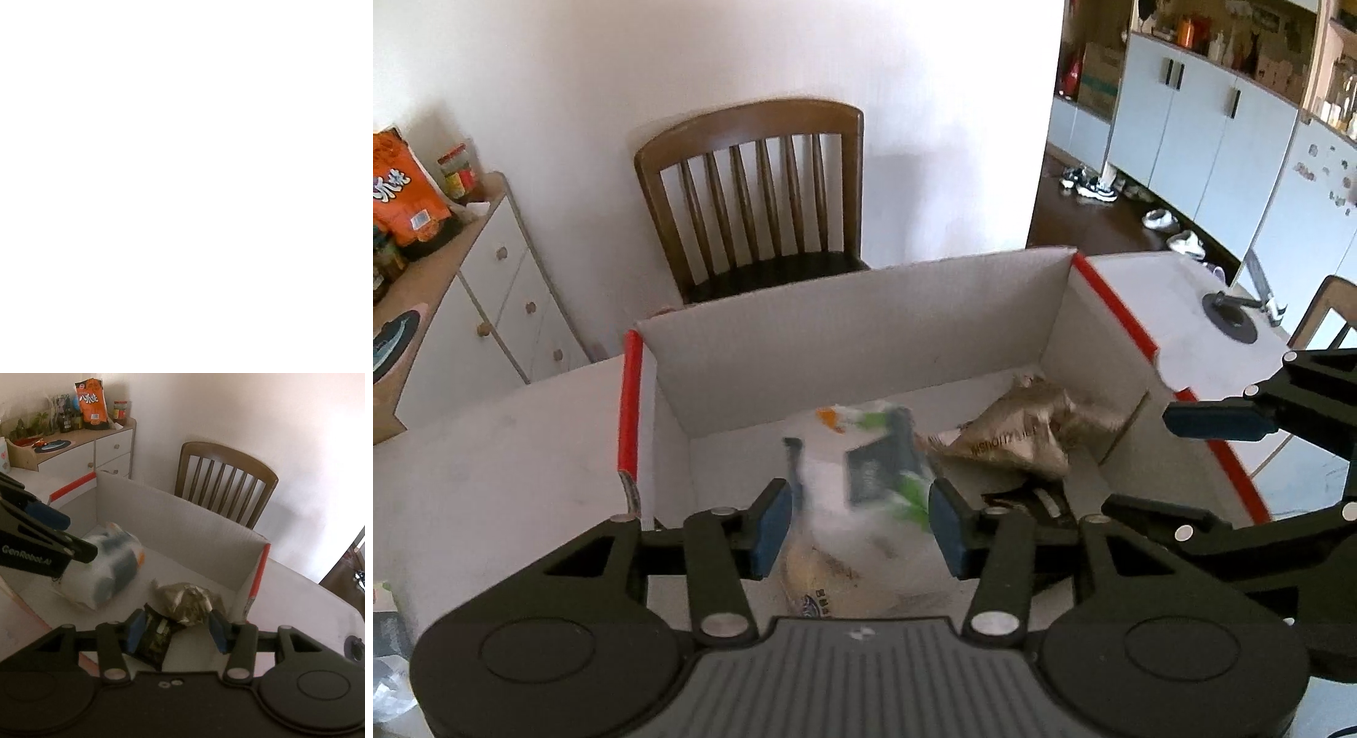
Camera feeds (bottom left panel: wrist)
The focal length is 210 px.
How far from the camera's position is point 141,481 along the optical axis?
1.122 m

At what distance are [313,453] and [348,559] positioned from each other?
1.945 meters

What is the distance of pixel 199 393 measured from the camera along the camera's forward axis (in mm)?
713

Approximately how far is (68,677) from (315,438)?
1015 millimetres

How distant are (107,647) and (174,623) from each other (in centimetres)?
17.0

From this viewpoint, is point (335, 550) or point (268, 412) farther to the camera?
point (335, 550)

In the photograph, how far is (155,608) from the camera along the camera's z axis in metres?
0.244

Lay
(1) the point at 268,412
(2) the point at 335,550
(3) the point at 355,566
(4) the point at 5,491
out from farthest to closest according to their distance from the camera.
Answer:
(3) the point at 355,566 → (2) the point at 335,550 → (1) the point at 268,412 → (4) the point at 5,491

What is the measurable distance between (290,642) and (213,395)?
96.8cm

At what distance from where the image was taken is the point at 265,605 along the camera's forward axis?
1.009 ft

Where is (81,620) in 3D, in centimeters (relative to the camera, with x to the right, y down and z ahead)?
(-12.7, 8.1, 23.2)

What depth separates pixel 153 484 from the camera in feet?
3.649

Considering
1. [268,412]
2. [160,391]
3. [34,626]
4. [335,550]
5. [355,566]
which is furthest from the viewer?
[355,566]

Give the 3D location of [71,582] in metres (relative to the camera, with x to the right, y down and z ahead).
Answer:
(-0.125, 0.030, 0.211)

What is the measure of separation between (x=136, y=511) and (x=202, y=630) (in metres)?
0.193

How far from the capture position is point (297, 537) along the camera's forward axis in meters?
0.994

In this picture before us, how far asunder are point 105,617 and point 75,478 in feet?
2.186

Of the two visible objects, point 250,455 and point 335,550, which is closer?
point 250,455

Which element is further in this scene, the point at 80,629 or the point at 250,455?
the point at 250,455

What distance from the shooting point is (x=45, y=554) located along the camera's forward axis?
0.308 ft

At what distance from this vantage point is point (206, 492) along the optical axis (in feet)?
3.301

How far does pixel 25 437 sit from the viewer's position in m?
0.552

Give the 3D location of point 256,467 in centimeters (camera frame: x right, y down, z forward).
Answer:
(32.4, -38.7, 81.1)
